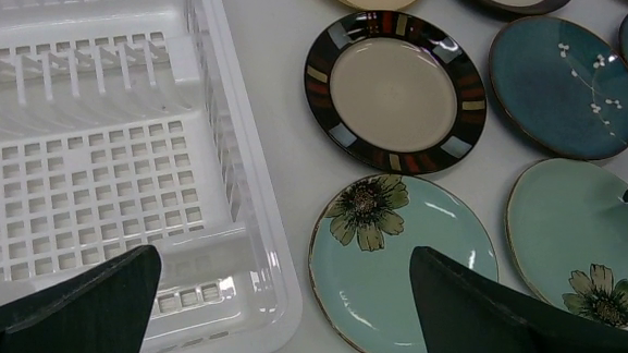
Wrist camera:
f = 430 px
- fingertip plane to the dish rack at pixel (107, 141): 24 centimeters
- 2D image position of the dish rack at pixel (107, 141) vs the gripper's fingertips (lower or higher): higher
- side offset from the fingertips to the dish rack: 19 centimeters left
